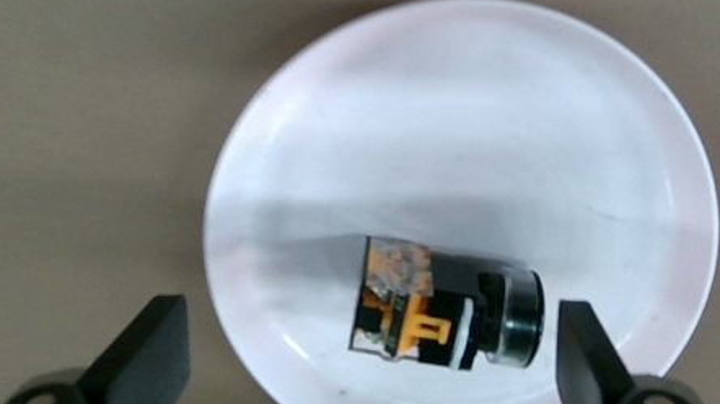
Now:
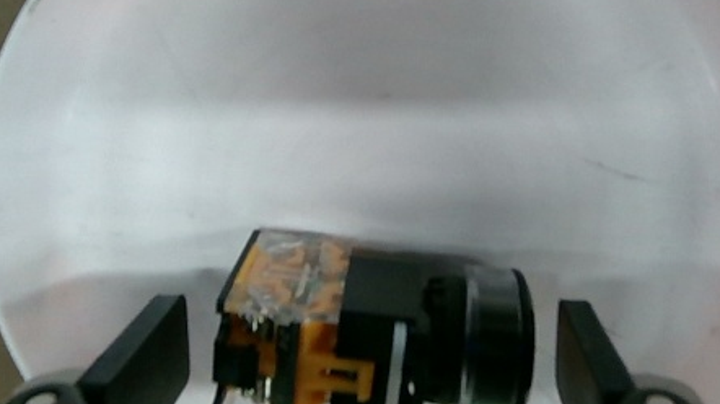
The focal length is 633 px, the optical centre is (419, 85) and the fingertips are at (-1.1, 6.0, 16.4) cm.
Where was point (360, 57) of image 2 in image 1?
[445, 132]
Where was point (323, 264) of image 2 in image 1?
[415, 261]
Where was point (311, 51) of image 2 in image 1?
[415, 126]
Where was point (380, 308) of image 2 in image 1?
[456, 289]
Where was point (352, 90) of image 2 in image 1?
[438, 152]
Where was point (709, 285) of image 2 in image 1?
[652, 289]
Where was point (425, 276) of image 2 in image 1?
[477, 271]
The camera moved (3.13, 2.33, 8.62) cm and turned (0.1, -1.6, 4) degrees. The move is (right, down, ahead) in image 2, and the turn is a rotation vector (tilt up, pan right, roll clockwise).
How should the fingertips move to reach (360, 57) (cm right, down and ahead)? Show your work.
Same point in image 1: (445, 132)
Lens distortion: small
Corrected for the turn = (445, 132) rotated by (-0.1, 1.6, -4) degrees = (466, 131)
Shift in x = 466 - 360 = 106 px
Pixels from centre = 466 - 419 = 47 px
Depth = (focal length · move right - pixels from centre · move ahead) / shift = (633 · 3.13 - 47 · 8.62) / 106 = (1981.29 - 405.14) / 106 = 1576.15 / 106 = 14.9 cm
Right of the camera = (x - centre x) · depth / focal length = (360 - 419) · 14.9 / 633 = -1.4 cm
Down from the camera = (y - centre y) · depth / focal length = (57 - 85) · 14.9 / 633 = -0.7 cm
Offset = (right, down, depth) - fingertips = (-1.4, -0.7, 14.9) - (-1.1, 6.0, 16.4) = (-0.3, -6.7, -1.5) cm
Would closing now pinch that exact spot? no
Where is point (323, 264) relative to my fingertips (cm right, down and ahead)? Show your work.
Same point in image 1: (415, 261)
Lens distortion: small
Corrected for the turn = (415, 261) rotated by (-0.1, 1.6, -4) degrees = (445, 262)
Shift in x = 445 - 323 = 122 px
Pixels from centre = 445 - 419 = 26 px
Depth = (focal length · move right - pixels from centre · move ahead) / shift = (633 · 3.13 - 26 · 8.62) / 122 = (1981.29 - 224.12) / 122 = 1757.17 / 122 = 14.4 cm
Right of the camera = (x - centre x) · depth / focal length = (323 - 419) · 14.4 / 633 = -2.2 cm
Down from the camera = (y - centre y) · depth / focal length = (264 - 85) · 14.4 / 633 = 4.1 cm
Offset = (right, down, depth) - fingertips = (-2.2, 4.1, 14.4) - (-1.1, 6.0, 16.4) = (-1.1, -1.9, -2.0) cm
Would closing now pinch that exact spot? no
